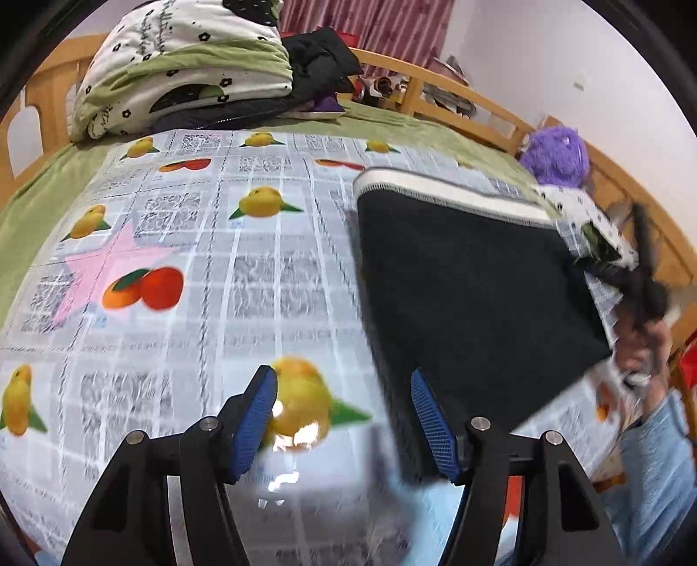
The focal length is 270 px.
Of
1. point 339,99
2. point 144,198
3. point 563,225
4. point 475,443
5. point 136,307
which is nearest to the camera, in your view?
point 475,443

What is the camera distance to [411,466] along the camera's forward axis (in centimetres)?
15.0

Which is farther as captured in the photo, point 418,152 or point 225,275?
point 418,152

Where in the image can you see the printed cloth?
[183,244]

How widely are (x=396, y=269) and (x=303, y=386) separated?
0.112 meters

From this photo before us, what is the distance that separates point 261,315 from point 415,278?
4.87 inches

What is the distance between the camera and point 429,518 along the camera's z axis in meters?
0.125

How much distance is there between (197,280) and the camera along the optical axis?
0.205 metres

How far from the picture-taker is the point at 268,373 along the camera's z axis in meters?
0.111

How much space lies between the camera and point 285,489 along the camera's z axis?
0.411ft

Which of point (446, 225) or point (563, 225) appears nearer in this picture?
point (446, 225)

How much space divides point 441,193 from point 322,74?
0.550m

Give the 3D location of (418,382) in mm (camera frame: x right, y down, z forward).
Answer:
(30, 32, 102)

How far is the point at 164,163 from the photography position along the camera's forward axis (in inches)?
12.54

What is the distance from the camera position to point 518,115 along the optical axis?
3.801 feet

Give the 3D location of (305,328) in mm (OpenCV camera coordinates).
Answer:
(-29, 20, 201)

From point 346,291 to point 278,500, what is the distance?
0.173 meters

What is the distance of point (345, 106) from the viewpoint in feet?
2.507
